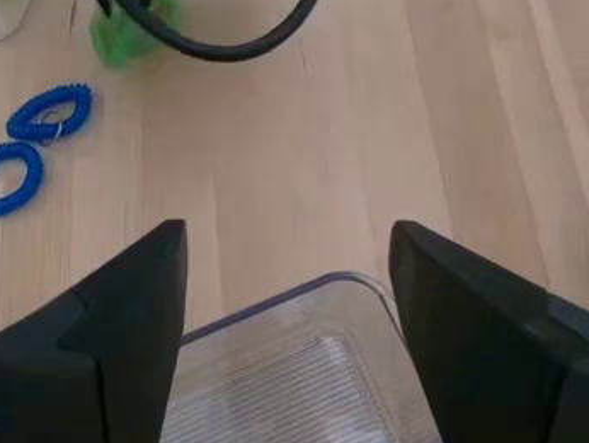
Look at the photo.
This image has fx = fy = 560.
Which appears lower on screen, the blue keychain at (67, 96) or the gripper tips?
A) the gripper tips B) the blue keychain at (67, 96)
A)
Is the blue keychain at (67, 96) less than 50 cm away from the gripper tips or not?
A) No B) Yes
B)
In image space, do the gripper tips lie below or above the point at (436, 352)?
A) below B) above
B)
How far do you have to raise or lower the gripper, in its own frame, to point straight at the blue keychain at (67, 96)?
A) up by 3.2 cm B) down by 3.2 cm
B)
